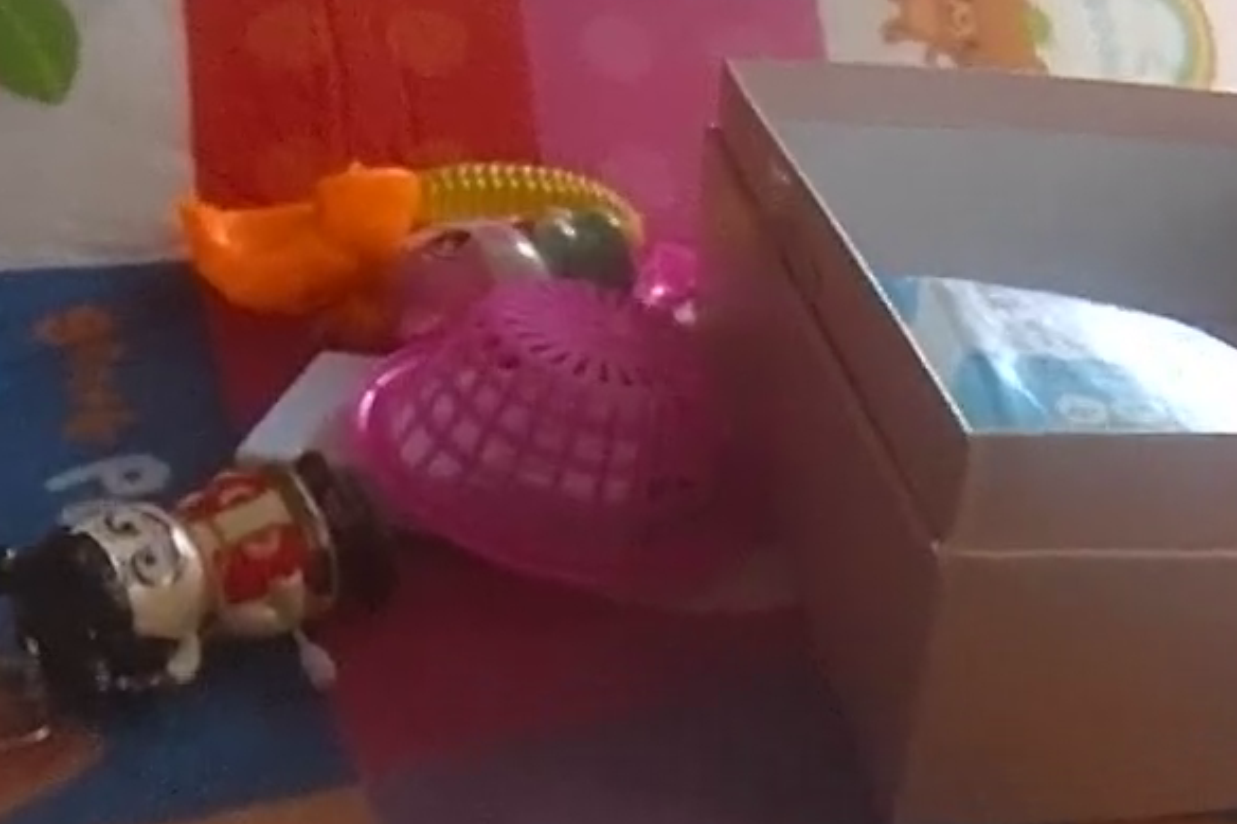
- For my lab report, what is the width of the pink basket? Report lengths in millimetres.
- I'd estimate 68 millimeters.
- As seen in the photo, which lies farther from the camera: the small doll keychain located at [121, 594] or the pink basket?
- The pink basket sits farther back.
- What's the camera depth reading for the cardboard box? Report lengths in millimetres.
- About 220 millimeters from the camera.
